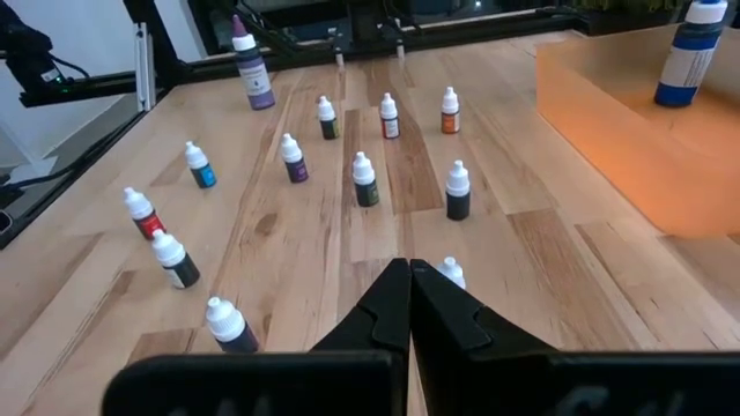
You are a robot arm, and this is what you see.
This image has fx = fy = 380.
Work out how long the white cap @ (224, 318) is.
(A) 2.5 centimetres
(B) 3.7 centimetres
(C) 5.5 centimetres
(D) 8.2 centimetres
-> (A)
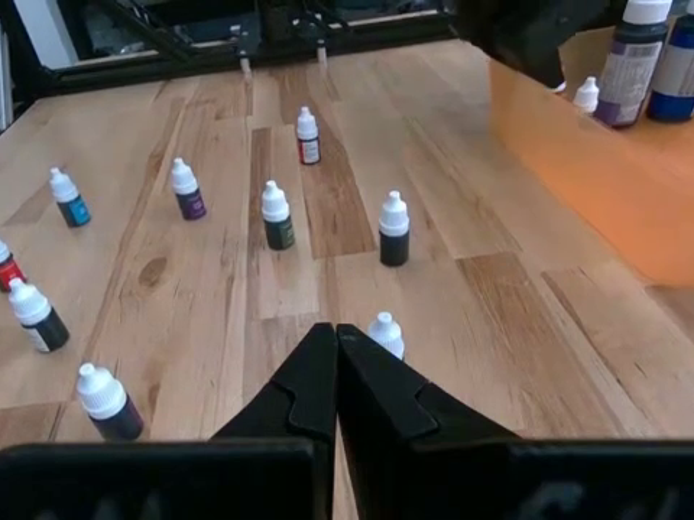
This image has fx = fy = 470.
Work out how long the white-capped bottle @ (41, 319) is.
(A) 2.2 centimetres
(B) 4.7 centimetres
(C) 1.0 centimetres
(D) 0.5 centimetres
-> (B)
